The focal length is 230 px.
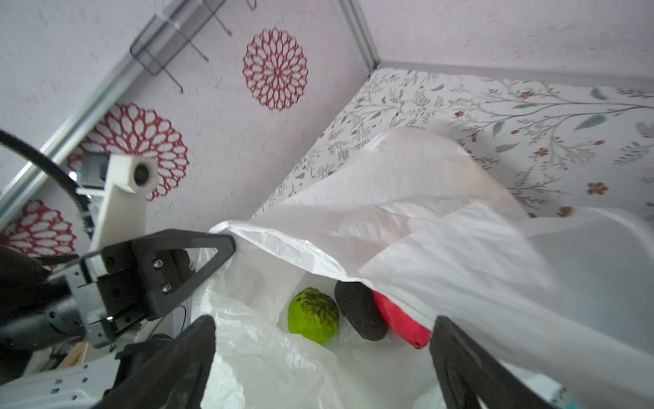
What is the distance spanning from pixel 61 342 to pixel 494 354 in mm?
332

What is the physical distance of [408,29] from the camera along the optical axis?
0.52 meters

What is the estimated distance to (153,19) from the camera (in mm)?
414

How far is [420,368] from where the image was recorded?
268 millimetres

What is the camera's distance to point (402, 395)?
26.5cm

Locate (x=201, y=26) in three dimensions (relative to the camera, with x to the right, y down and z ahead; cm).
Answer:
(-24.4, -32.0, 45.2)

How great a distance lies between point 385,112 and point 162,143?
511mm

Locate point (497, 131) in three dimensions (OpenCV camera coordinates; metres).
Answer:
(0.274, -0.100, 0.362)

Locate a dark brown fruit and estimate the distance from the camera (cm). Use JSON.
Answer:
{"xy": [361, 311], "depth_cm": 29.2}

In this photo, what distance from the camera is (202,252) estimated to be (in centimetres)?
21.0

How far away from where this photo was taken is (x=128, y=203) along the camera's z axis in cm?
20.9

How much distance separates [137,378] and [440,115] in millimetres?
504

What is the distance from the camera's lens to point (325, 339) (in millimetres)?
324

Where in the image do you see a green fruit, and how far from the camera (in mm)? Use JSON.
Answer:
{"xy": [314, 316], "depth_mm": 319}

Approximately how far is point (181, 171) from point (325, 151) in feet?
1.17

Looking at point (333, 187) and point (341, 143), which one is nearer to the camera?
point (333, 187)

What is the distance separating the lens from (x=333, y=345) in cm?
33.6

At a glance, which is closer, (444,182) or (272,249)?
(272,249)

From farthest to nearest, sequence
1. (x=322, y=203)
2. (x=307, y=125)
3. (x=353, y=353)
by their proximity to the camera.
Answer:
(x=307, y=125) → (x=353, y=353) → (x=322, y=203)
